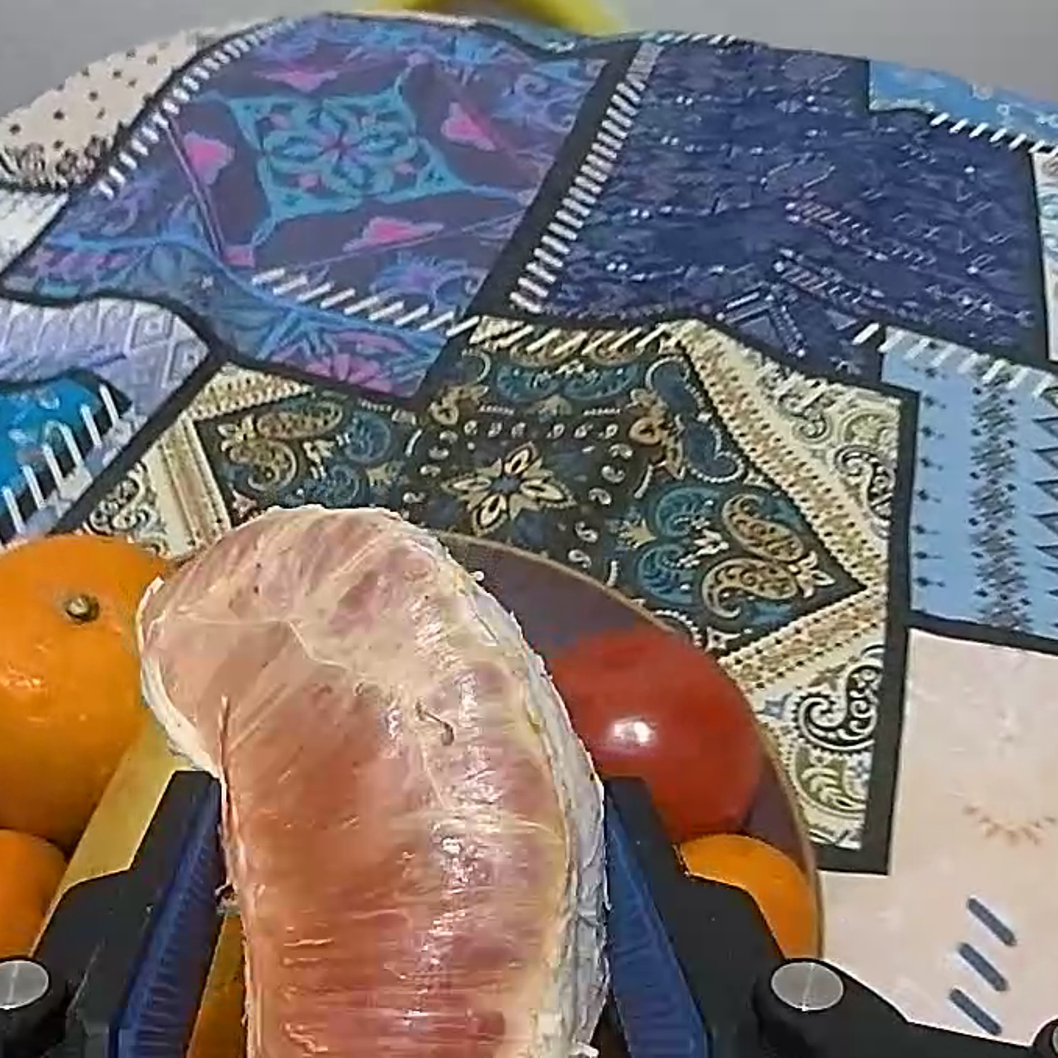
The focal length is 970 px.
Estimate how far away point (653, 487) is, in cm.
27.6
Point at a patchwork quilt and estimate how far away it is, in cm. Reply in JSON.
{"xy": [865, 369], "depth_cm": 30.0}
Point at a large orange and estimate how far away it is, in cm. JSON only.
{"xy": [33, 679], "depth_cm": 17.2}
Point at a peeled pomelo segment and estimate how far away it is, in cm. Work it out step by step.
Location: (379, 729)
Edge pixels: (245, 938), (599, 861)
Apparent span = sqrt((599 - 245)^2 + (938 - 861)^2) = 362 px
Actual span: about 3.9 cm
Depth = focal length * actual span / apparent span = 970 * 3.9 / 362 = 10.5 cm
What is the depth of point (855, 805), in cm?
19.7
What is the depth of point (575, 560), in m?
0.261
